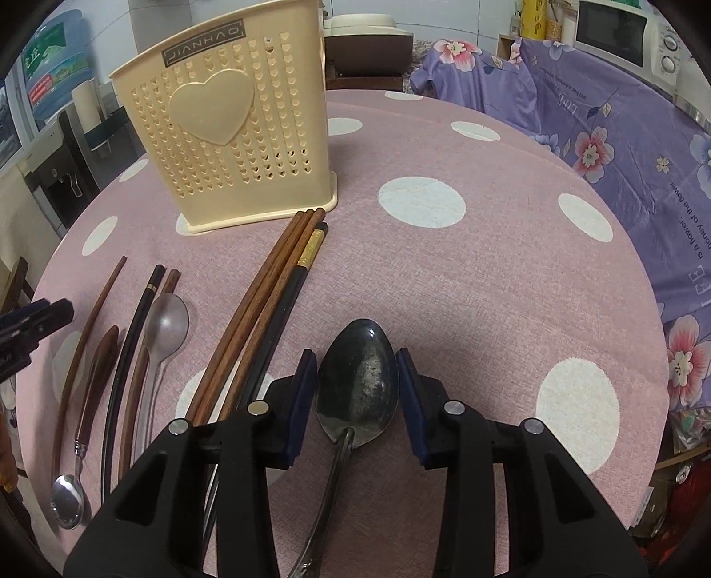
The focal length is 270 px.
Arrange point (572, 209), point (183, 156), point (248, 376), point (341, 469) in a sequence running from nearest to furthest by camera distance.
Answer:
point (341, 469), point (248, 376), point (183, 156), point (572, 209)

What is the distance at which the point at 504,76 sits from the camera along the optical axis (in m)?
0.495

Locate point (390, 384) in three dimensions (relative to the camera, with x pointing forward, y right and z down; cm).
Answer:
(10.7, 1.5, 4.0)

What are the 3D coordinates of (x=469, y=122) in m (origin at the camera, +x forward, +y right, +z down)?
(0.320, 0.165, -0.240)

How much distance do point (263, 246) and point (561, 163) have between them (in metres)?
0.371

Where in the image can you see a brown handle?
(98, 378)

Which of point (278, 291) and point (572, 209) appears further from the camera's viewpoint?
point (572, 209)

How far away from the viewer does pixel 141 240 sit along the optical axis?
0.671 feet

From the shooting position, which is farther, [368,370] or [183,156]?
[183,156]

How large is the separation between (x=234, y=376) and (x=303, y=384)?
0.051 meters

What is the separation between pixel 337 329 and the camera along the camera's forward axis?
0.464 feet

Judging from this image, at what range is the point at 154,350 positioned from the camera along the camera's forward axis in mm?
129

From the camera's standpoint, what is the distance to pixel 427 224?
18.5 centimetres

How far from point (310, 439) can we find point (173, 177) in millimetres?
193

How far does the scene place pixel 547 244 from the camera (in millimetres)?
170

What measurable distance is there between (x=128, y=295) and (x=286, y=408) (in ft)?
0.606

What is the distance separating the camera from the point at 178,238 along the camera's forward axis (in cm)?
19.8

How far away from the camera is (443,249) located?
6.72 inches
